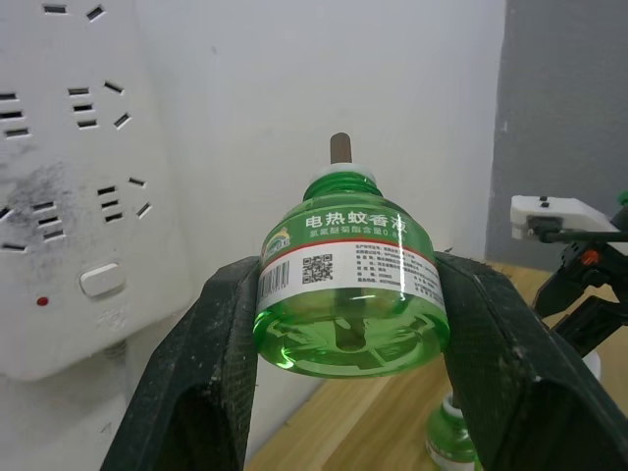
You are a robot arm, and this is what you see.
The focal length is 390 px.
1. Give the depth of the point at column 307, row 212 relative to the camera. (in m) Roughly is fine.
0.08 m
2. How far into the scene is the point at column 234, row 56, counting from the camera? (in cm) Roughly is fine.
28 cm
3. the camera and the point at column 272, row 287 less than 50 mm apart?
no
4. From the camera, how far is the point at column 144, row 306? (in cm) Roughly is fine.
22 cm
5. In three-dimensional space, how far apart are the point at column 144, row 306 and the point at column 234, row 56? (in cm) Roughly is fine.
19 cm
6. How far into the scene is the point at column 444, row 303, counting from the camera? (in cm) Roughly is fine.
9 cm
